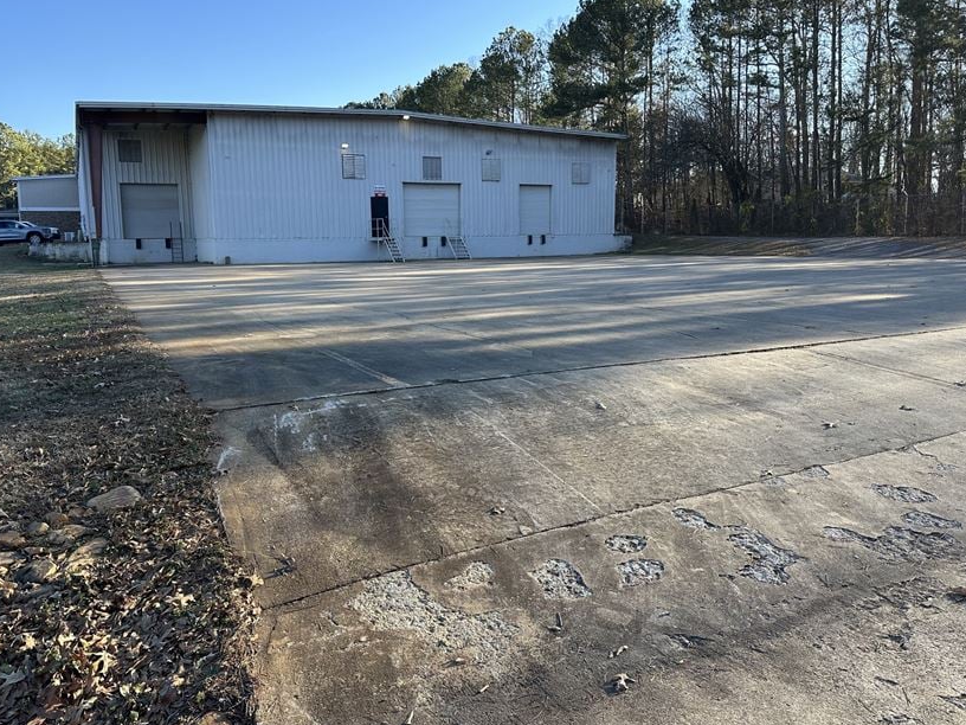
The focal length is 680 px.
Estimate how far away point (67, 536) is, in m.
2.814
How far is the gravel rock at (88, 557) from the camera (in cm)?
265.8
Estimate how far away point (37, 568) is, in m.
2.537
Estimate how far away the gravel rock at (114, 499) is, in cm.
310.7
